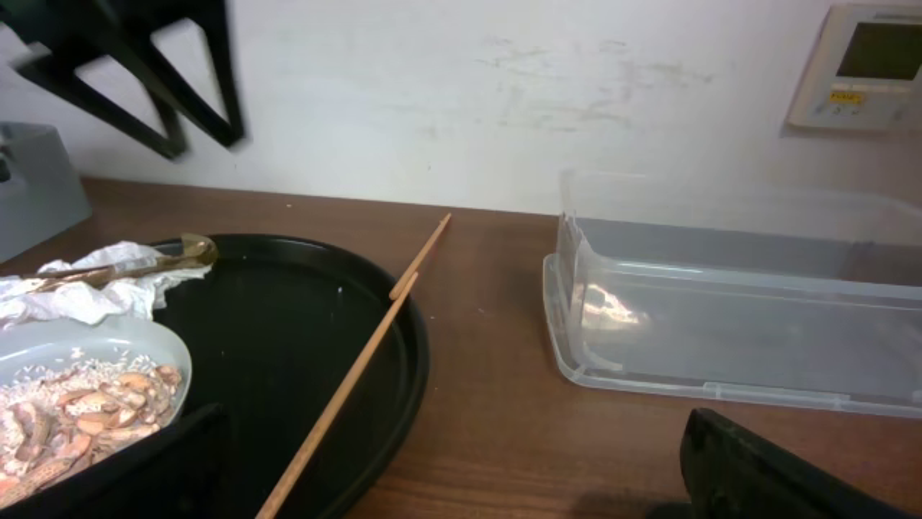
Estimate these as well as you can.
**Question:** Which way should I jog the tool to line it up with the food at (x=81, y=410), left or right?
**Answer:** left

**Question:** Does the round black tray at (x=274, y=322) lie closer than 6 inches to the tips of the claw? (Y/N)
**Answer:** N

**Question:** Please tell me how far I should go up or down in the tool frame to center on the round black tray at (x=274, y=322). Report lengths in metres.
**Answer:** down 0.141 metres

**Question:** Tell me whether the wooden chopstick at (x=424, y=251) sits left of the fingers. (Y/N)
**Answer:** Y

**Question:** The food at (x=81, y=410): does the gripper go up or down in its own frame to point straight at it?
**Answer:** down

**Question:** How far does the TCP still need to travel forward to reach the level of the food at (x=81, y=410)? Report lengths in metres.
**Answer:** 0.151 metres

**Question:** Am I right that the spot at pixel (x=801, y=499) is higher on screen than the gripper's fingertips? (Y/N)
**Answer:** N

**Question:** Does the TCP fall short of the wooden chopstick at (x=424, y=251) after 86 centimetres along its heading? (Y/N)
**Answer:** N

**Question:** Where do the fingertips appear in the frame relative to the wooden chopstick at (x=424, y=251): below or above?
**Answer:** below

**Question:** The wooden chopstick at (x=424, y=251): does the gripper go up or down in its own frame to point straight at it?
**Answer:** down

